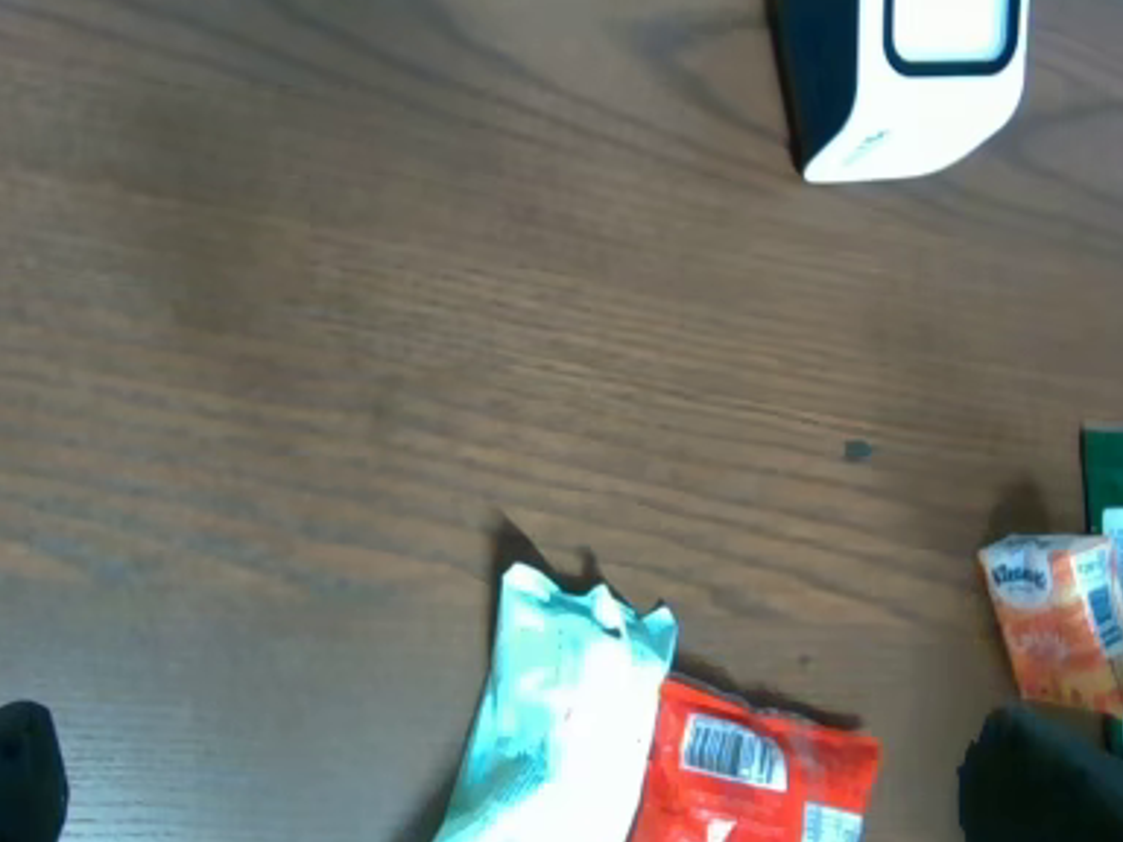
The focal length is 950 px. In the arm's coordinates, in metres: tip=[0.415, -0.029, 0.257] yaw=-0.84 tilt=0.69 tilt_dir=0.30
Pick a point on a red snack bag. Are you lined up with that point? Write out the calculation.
Red snack bag: pixel (761, 776)
Going straight down, the gripper lands at: (258, 623)
Error right in the image ~ 0.189 m
Error up in the image ~ -0.057 m
Image right, in the arm's axes = (cos(yaw), sin(yaw)) = (cos(-0.84), sin(-0.84)) = (0.667, -0.745)
Image up, in the arm's axes = (-sin(yaw), cos(yaw)) = (0.745, 0.667)
Move = error right * image right + error up * image up = 0.189 * (0.667, -0.745) + (-0.057) * (0.745, 0.667) = (0.084, -0.179) m
New position = tip + move = (0.415, -0.029) + (0.084, -0.179) = (0.499, -0.208) m
Distance to move = sqrt(0.084**2 + (-0.179)**2) = 0.198 m
Lined up (within 0.02 m)? 0.198 >= 0.02, so no
